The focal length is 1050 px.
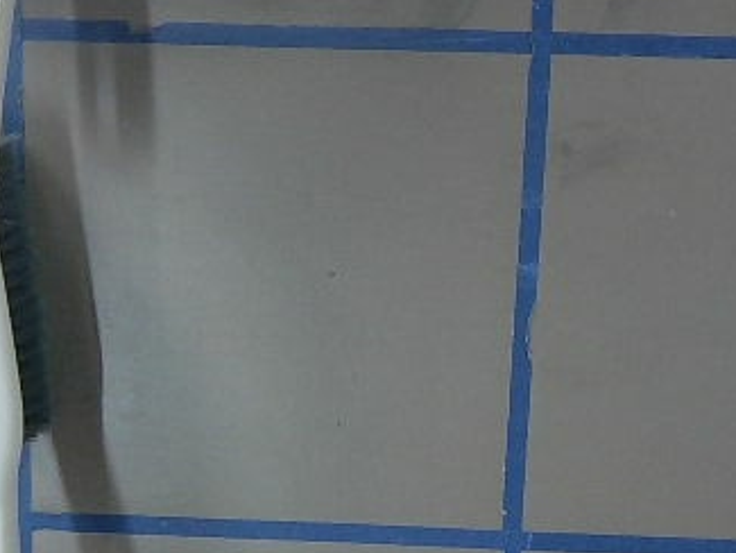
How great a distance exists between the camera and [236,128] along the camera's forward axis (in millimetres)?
492

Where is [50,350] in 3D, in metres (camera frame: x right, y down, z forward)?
(-0.154, 0.036, 0.512)

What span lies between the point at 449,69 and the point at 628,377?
0.551ft

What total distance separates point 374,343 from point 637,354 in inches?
4.93

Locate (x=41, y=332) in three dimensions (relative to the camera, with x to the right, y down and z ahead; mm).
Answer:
(-157, 27, 510)

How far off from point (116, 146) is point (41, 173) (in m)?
0.04

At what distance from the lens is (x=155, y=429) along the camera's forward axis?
51.4 centimetres

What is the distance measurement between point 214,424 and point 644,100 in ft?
0.84

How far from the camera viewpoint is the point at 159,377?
51.0 cm

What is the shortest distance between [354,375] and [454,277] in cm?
6.7

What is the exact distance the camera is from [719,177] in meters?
0.48

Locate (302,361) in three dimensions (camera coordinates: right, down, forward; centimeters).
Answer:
(-3.2, 4.1, 50.5)

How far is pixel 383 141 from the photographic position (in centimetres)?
48.8

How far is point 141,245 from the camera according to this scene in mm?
502

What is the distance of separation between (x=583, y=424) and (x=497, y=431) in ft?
0.14

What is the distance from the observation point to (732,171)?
0.48m

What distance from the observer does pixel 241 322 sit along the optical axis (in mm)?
504

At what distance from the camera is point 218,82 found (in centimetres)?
48.9

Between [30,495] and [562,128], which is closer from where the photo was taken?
[562,128]

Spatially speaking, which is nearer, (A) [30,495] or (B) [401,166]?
(B) [401,166]
